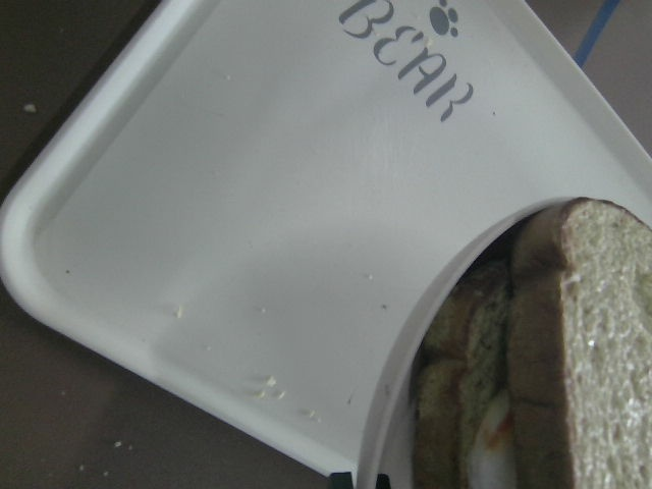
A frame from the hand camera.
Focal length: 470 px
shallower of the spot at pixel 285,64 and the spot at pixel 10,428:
the spot at pixel 10,428
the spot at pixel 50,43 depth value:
0.18 meters
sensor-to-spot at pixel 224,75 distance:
0.21 meters
